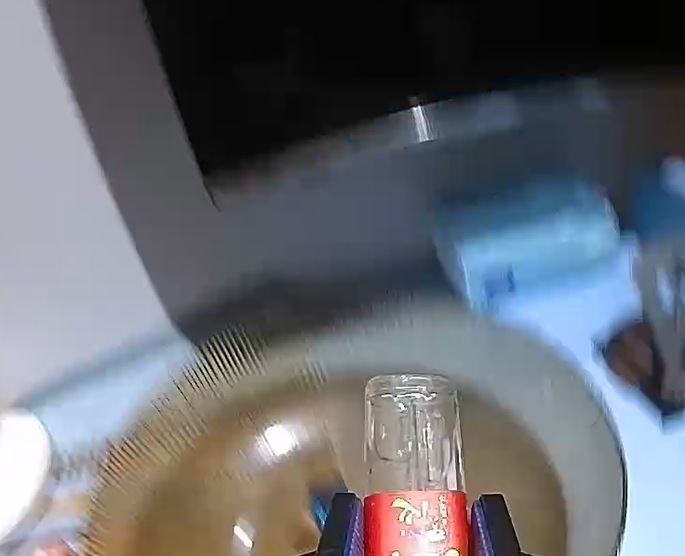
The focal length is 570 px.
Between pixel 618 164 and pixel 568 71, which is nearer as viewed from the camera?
pixel 568 71

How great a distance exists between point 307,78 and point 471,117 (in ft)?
0.327

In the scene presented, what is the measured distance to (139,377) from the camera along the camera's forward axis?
0.472m

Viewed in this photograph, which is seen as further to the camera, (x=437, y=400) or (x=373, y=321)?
(x=373, y=321)

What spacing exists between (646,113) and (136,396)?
1.685ft

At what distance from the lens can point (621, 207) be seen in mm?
504

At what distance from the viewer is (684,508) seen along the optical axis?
25.1cm

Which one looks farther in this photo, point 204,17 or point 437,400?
point 204,17

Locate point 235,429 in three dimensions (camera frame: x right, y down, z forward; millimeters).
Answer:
(-69, 94, 350)

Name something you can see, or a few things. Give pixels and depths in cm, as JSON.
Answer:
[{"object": "lighter", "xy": [416, 544], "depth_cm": 11.0}, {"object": "bowl", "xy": [554, 395], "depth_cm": 29.3}]

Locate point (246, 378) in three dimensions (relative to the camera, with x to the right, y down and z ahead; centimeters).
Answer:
(-6.2, 6.3, 35.7)

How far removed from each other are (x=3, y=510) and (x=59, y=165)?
0.878ft

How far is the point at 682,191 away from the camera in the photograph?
37.6cm

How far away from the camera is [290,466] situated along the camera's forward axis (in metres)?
0.349

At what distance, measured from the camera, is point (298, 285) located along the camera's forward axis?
1.601 ft

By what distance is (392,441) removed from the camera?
12.9cm

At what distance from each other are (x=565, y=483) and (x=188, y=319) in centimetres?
33.7

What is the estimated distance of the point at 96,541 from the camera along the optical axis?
25.0 cm
